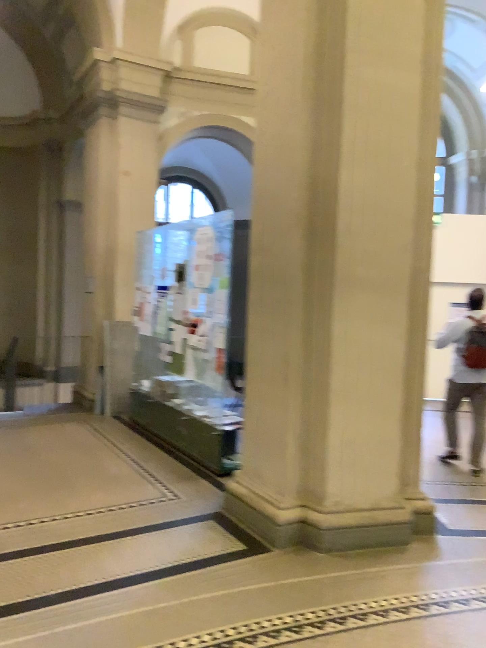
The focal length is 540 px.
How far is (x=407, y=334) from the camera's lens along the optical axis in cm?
385

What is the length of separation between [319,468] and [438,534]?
3.42 feet

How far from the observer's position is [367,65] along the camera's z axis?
3535mm

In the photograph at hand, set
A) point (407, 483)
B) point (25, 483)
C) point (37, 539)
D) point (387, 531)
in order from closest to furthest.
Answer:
point (37, 539)
point (387, 531)
point (407, 483)
point (25, 483)

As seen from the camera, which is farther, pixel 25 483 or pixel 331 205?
pixel 25 483

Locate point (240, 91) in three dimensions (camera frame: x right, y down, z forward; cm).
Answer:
(-1, -169, 404)

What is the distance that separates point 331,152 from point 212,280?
5.74 ft

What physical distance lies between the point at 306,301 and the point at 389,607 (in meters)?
1.82

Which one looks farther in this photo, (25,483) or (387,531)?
(25,483)

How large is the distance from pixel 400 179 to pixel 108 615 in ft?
10.3

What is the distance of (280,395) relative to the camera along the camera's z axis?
3605mm

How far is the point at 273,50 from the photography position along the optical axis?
3584 millimetres

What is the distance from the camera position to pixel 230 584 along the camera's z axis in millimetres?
2990

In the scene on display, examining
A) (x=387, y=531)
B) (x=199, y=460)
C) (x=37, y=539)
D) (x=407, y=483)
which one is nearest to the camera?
(x=37, y=539)

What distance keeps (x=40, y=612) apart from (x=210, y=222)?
129 inches

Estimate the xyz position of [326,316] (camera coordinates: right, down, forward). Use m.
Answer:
(0.55, 0.00, 3.54)

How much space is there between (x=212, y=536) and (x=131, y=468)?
1.45 metres

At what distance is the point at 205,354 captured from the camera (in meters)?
4.92

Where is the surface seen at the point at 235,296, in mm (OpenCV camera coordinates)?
(-52, -162, 4227)

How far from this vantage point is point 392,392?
3.82 m

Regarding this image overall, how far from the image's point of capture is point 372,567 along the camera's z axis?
10.7 feet

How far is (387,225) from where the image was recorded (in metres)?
3.65

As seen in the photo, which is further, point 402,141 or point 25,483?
point 25,483
